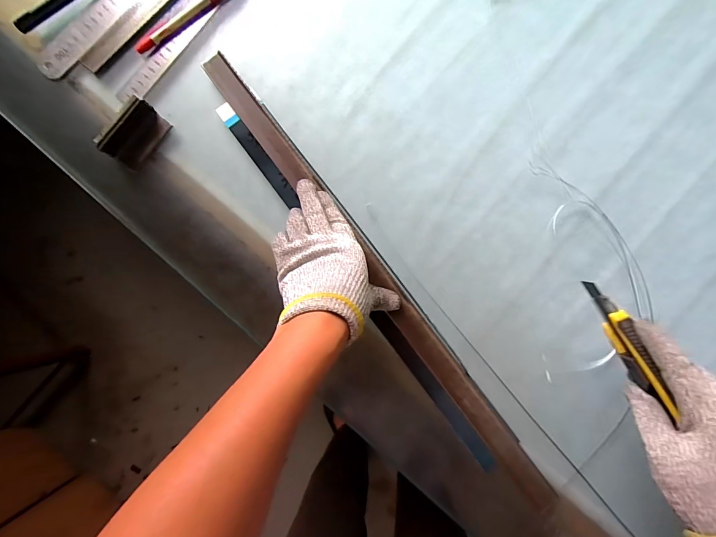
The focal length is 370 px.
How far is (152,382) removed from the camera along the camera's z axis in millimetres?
1187

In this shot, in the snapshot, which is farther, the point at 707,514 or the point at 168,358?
the point at 168,358

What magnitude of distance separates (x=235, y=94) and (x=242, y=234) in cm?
15.3

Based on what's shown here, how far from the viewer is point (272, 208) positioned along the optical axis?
0.403 metres

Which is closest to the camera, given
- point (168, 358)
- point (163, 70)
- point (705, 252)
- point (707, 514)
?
point (707, 514)

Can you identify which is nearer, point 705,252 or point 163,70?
point 705,252

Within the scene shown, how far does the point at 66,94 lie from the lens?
1.351 ft

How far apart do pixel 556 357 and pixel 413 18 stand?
404 mm

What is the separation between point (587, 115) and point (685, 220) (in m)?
0.149

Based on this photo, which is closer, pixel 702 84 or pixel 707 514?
pixel 707 514

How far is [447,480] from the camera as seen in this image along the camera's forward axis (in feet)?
3.338

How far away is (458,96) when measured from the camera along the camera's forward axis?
1.331ft

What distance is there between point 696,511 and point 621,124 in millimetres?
360

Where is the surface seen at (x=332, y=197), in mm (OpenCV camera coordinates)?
(-27, -76, 393)

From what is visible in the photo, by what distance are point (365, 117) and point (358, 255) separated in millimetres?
172

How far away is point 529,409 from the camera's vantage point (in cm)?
37.9

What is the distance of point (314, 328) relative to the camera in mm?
269

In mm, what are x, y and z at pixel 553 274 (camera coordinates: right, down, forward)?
(208, 6, 391)

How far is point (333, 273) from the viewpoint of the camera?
31.1 centimetres

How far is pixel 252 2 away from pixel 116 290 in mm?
1000

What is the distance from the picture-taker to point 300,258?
327 millimetres

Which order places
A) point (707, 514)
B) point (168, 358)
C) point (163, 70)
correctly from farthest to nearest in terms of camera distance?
1. point (168, 358)
2. point (163, 70)
3. point (707, 514)

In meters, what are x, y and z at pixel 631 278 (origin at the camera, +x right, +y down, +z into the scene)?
(0.284, 0.010, 0.381)
